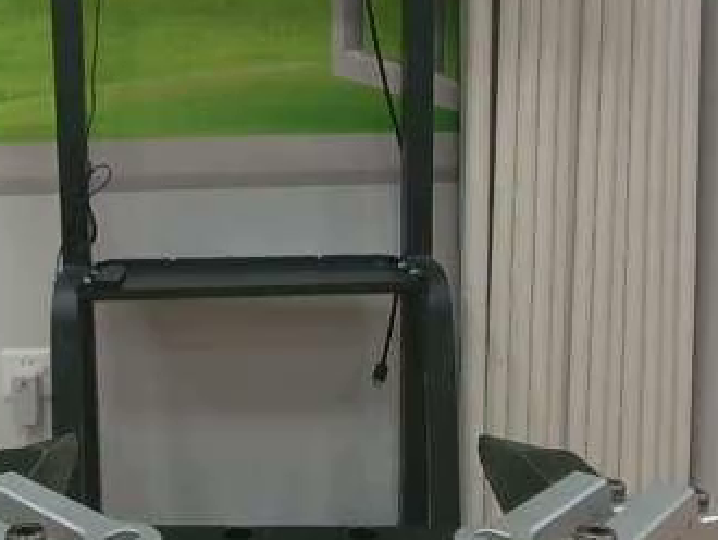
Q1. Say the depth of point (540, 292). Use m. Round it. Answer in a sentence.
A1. The z-distance from the camera to point (540, 292) is 1.35 metres.

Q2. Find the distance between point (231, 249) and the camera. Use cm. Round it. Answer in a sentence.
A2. In camera coordinates, point (231, 249) has a depth of 138 centimetres.

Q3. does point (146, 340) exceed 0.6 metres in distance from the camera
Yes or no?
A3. yes

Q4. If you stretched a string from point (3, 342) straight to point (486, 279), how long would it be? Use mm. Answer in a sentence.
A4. Point (3, 342) and point (486, 279) sit about 775 millimetres from each other.

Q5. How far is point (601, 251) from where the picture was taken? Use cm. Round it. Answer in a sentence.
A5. Point (601, 251) appears at a camera distance of 135 centimetres.

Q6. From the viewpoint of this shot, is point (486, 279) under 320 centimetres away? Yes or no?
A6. yes

